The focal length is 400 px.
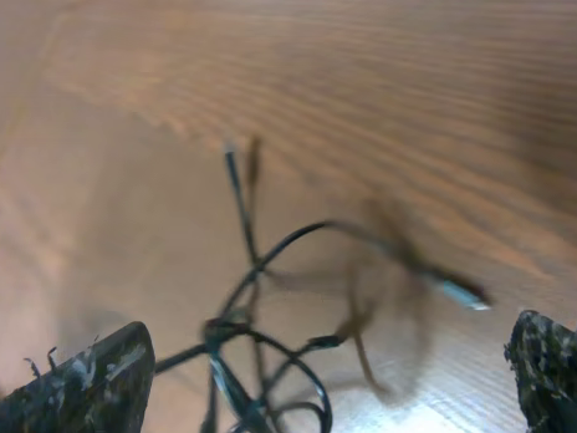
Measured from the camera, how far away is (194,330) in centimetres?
34.4

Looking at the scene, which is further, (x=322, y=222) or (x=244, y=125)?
(x=244, y=125)

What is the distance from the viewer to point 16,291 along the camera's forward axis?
57.3cm

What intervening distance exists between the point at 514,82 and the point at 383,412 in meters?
0.21

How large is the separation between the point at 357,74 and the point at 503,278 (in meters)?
0.19

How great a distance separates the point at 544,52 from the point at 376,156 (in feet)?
0.39

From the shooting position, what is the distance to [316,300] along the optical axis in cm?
27.9

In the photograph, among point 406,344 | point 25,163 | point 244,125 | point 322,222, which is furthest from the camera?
point 25,163

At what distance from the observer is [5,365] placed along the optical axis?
53.4 centimetres

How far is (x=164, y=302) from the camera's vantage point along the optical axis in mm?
378

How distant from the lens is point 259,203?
0.34 meters

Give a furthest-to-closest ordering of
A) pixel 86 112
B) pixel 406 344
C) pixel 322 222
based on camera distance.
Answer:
pixel 86 112 > pixel 322 222 > pixel 406 344

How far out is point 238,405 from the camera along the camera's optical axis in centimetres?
29.6

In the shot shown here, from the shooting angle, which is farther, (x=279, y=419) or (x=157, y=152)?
(x=157, y=152)

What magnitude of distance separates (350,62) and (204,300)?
9.02 inches

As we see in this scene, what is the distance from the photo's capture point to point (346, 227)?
280 millimetres

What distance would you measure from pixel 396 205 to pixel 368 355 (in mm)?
96

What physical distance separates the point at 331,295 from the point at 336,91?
0.16 m

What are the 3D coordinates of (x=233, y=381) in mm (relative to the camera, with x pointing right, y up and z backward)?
(-41, -123, -305)

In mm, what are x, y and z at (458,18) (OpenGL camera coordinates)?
(118, 138, -269)

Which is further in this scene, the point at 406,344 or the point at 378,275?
the point at 378,275

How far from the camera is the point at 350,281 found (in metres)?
0.27

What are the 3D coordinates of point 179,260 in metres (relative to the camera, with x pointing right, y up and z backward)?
(-0.099, -0.041, -0.380)
